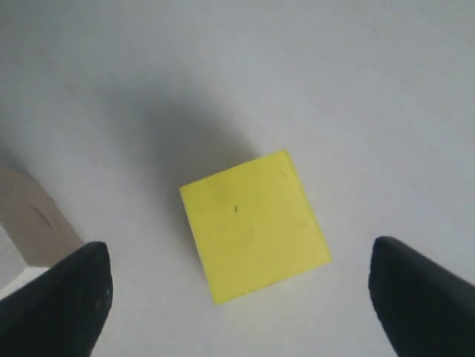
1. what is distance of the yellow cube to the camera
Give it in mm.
181 millimeters.
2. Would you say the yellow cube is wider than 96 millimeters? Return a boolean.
False
